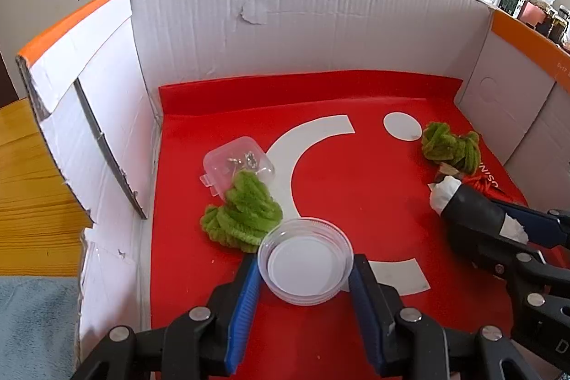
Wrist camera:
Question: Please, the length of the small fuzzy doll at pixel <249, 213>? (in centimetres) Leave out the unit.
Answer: 3.5

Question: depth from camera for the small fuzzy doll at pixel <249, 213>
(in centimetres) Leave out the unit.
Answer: 12.2

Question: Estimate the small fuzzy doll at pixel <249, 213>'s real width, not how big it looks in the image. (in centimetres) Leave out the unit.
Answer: 2.4

